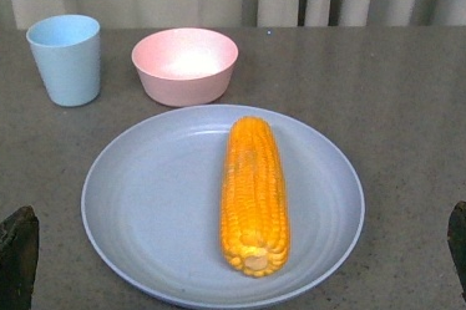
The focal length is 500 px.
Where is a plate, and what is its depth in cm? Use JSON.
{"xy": [151, 213], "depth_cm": 40.6}
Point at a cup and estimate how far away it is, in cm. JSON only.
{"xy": [66, 59], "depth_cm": 50.5}
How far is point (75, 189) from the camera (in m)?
0.439
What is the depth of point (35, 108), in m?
0.546
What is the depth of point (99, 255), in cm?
37.7
